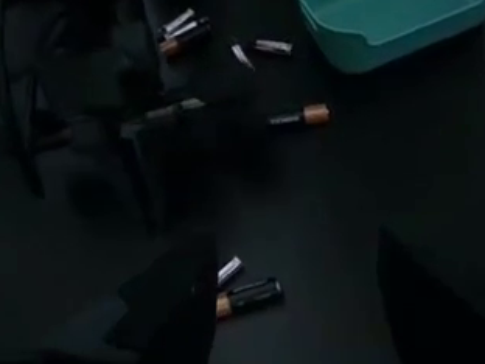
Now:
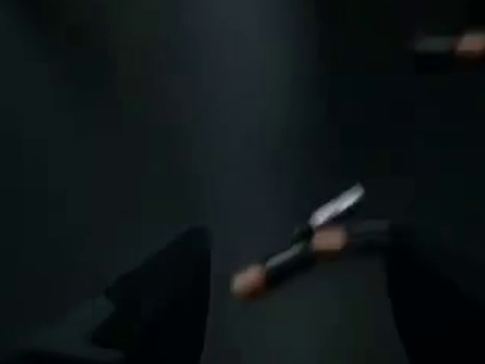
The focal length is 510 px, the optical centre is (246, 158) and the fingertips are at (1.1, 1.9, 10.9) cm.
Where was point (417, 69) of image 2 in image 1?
[275, 139]
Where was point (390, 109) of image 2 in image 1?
[258, 178]
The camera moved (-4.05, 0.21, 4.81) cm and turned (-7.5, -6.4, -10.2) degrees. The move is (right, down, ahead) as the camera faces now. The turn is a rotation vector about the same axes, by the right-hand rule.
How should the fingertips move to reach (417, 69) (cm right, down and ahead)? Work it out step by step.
Same point in image 1: (275, 139)
Lens distortion: small
Corrected for the turn = (275, 139) rotated by (7.5, 6.4, 10.2) degrees = (342, 82)
Disparity in x = 342 - 417 = -75 px
Pixels from centre = 342 - 246 = 96 px
Depth = (focal length * move right - pixels from centre * move ahead) / disparity = (510 * (-4.05) - 96 * 4.81) / (-75) = (-2065.5 - 461.76) / (-75) = -2527.26 / (-75) = 33.7 cm
Right of the camera = (x - centre x) * depth / focal length = (417 - 246) * 33.7 / 510 = 11.3 cm
Down from the camera = (y - centre y) * depth / focal length = (69 - 158) * 33.7 / 510 = -5.9 cm
From the fingertips = (right, down, depth) - fingertips = (11.3, -5.9, 33.7) - (1.1, 1.9, 10.9) = (10.2, -7.8, 22.8) cm
Would closing now pinch that exact spot? no
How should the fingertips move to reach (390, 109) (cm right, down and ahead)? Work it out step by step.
Same point in image 1: (258, 178)
Lens distortion: small
Corrected for the turn = (258, 178) rotated by (7.5, 6.4, 10.2) degrees = (317, 118)
Disparity in x = 317 - 390 = -73 px
Pixels from centre = 317 - 246 = 71 px
Depth = (focal length * move right - pixels from centre * move ahead) / disparity = (510 * (-4.05) - 71 * 4.81) / (-73) = (-2065.5 - 341.51) / (-73) = -2407.01 / (-73) = 33.0 cm
Right of the camera = (x - centre x) * depth / focal length = (390 - 246) * 33.0 / 510 = 9.3 cm
Down from the camera = (y - centre y) * depth / focal length = (109 - 158) * 33.0 / 510 = -3.2 cm
From the fingertips = (right, down, depth) - fingertips = (9.3, -3.2, 33.0) - (1.1, 1.9, 10.9) = (8.2, -5.1, 22.1) cm
Would closing now pinch that exact spot? no
